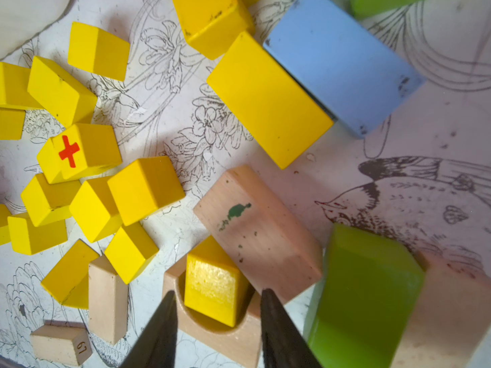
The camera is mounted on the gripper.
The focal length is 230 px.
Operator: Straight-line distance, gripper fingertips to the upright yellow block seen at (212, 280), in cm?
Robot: ~2.2 centimeters
